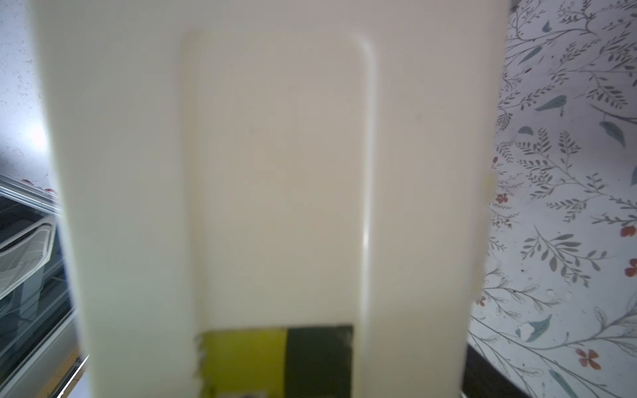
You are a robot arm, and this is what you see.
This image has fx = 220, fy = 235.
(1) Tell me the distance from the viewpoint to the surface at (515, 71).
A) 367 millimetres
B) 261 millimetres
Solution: A)
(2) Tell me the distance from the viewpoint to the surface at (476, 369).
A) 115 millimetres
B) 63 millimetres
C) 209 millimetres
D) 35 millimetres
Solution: B)
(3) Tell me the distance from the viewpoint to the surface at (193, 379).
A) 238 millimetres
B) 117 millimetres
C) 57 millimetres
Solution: C)
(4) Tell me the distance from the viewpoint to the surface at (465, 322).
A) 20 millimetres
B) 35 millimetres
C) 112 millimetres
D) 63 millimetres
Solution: D)
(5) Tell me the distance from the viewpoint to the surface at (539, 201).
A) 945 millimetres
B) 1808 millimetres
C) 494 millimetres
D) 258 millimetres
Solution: D)
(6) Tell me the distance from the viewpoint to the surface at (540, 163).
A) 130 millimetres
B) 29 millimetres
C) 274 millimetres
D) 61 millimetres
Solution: C)
